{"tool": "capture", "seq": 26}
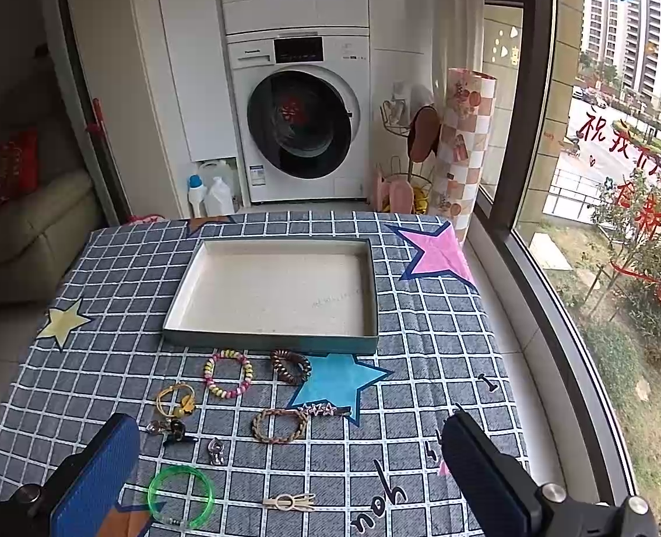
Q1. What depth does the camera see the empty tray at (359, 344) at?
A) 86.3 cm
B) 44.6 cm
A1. B)

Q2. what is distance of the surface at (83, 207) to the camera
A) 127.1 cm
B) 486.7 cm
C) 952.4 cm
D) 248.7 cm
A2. A)

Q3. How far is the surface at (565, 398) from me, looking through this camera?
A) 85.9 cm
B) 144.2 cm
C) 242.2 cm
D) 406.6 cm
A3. A)

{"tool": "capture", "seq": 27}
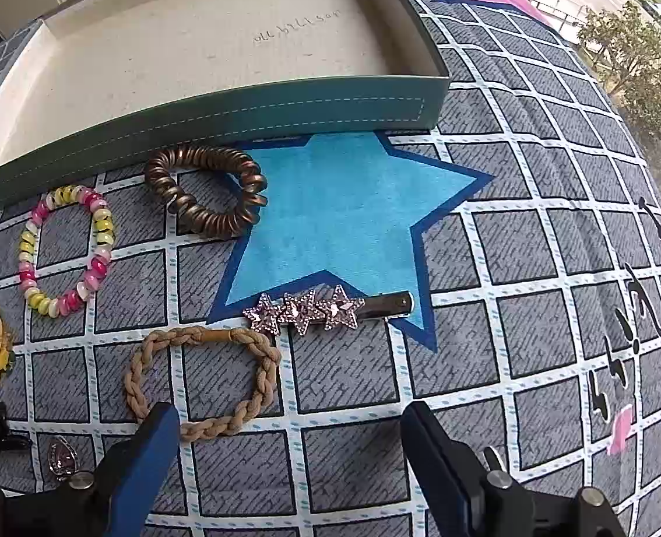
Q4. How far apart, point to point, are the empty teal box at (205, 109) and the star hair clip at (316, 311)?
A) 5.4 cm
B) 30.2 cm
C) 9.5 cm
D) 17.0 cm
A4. C)

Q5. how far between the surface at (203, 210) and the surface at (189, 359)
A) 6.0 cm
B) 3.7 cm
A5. A)

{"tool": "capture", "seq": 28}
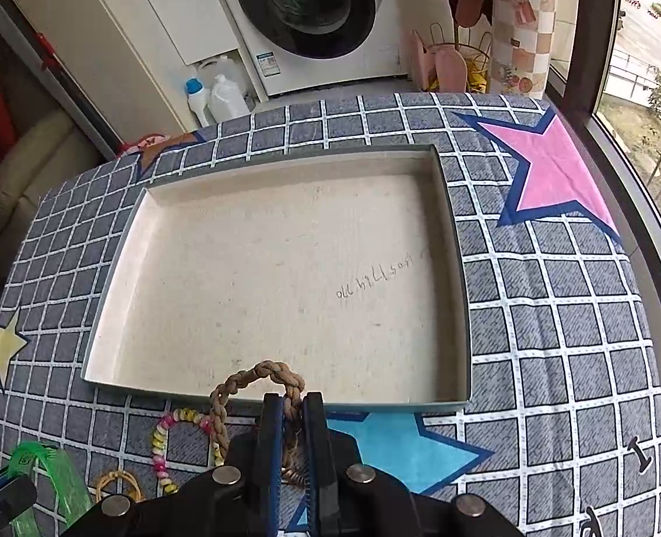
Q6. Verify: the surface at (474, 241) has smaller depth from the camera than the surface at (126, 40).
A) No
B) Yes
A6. B)

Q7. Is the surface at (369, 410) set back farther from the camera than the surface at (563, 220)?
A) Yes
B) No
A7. B)

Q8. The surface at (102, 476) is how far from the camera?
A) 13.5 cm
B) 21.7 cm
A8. B)

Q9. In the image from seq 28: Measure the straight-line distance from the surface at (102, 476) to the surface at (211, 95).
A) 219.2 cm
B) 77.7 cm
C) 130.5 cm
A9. C)

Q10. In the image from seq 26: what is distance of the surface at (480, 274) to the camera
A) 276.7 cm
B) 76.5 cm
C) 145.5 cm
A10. C)

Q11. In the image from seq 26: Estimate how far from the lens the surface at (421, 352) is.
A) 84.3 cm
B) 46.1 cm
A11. B)

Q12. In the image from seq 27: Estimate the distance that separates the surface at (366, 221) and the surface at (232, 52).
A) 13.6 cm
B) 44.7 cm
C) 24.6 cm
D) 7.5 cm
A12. A)

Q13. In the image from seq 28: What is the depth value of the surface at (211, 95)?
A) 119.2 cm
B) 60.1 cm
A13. A)

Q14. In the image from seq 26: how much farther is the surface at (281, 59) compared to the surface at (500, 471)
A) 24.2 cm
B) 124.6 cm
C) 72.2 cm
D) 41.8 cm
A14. B)

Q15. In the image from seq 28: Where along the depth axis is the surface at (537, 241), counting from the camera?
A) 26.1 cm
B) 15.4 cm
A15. A)

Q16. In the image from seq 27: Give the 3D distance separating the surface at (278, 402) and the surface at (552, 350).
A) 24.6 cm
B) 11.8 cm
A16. B)

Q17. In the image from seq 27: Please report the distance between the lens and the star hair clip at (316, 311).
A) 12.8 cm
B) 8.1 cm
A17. A)

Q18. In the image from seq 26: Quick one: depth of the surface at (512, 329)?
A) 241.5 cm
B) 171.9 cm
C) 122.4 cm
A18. C)

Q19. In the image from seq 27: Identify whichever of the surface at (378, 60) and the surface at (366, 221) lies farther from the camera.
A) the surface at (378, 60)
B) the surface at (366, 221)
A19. A)

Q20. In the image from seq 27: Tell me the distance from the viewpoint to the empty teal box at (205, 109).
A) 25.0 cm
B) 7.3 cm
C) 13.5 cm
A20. C)

